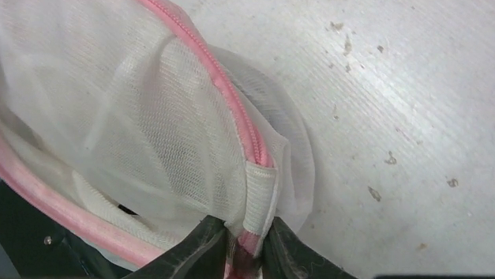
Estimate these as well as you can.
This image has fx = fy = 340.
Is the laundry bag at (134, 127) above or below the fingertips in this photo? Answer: above
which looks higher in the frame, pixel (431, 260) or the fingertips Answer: the fingertips
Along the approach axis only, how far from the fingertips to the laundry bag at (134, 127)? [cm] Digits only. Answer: 3.2
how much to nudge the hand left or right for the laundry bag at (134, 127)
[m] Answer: left: 0.048
